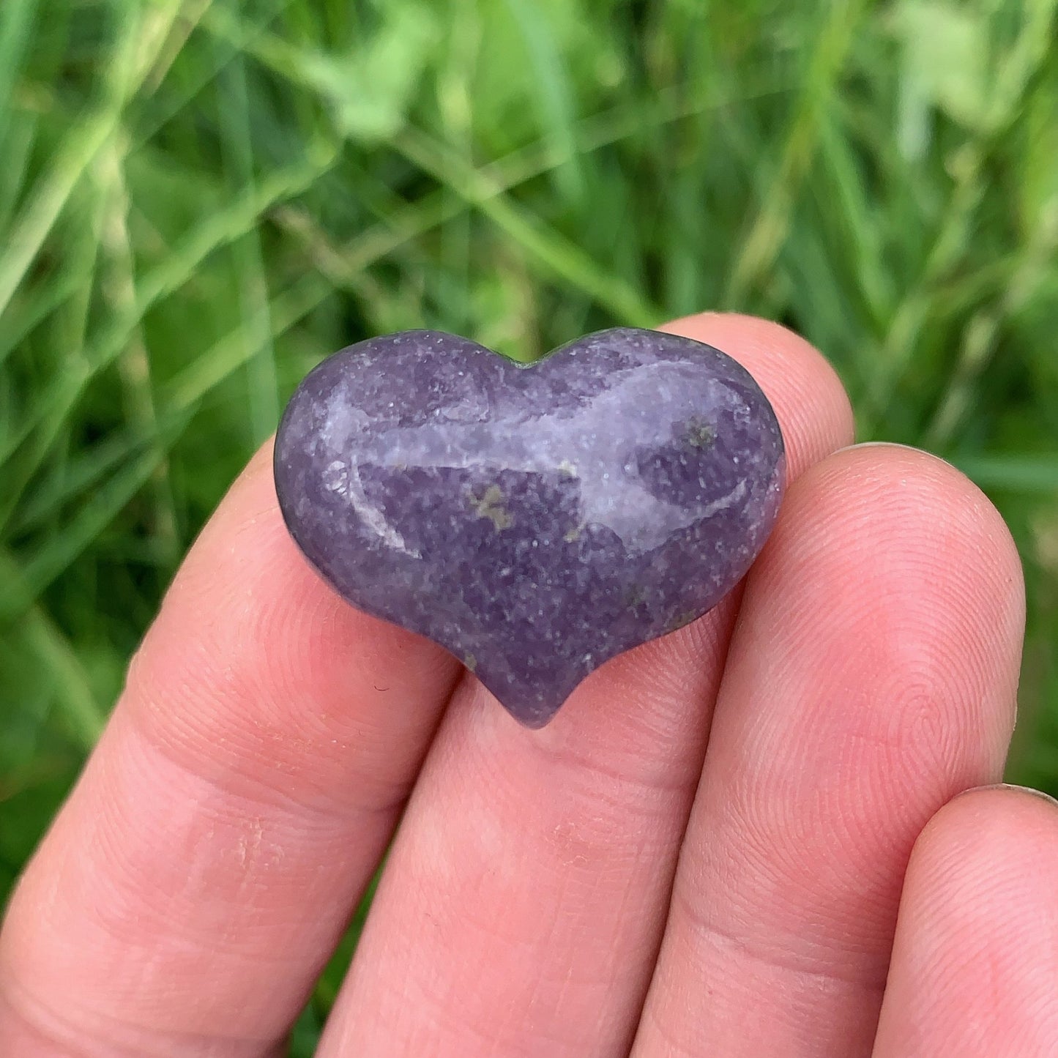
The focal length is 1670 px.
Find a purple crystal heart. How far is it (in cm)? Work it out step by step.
Position in the image: (529, 494)
Edges: (280, 490), (779, 498)
Span in pixels = sqrt((779 - 280)^2 + (498 - 490)^2) = 499 px
True span: about 3.0 cm
Distance from the camera = focal length * true span / span in pixels = 1670 * 3.0 / 499 = 10.0 cm
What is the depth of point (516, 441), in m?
0.10
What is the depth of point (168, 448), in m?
0.14
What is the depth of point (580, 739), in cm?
11.2
